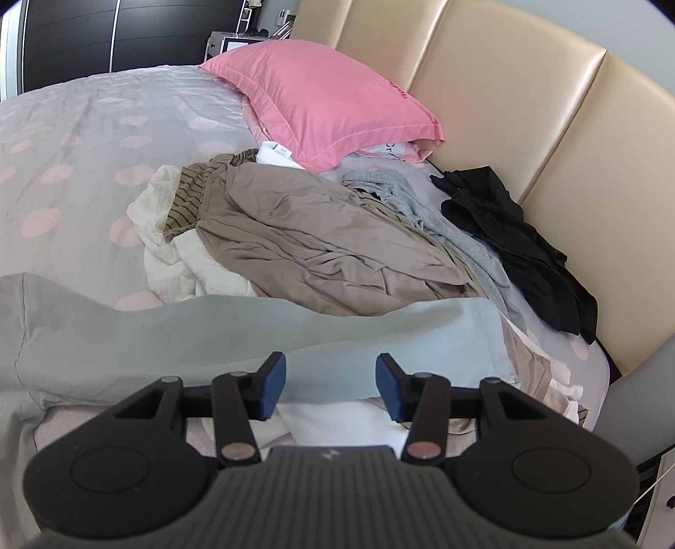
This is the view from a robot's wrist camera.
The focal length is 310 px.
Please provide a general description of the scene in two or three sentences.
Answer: The photo shows a bed with a pillow near a padded headboard and a pile of assorted clothes and fabrics on the mattress. A two-fingered gripper is visible in the foreground, with a piece of fabric stretched out just beyond its fingers.
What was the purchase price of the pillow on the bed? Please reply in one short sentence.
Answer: The price of the pillow cannot be determined from the photo.
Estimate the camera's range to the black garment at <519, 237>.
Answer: Approximately 53.8 centimeters.
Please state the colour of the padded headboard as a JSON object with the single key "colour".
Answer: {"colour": "beige"}
